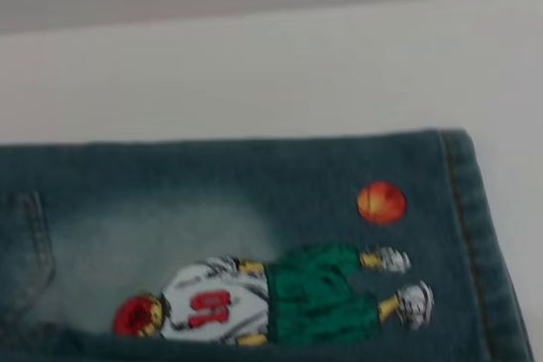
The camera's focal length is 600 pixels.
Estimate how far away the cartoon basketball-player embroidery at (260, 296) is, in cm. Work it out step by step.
True span ≈ 16.1 cm
Endpoints: (123, 304), (428, 288)
Apparent span = √((428 - 123)² + (304 - 288)²) = 305 px
Depth = focal length × true span / apparent span = 600 × 16.1 / 305 = 31.7 cm
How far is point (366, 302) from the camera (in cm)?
30.6
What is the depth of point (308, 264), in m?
0.32
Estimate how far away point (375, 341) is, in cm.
29.3
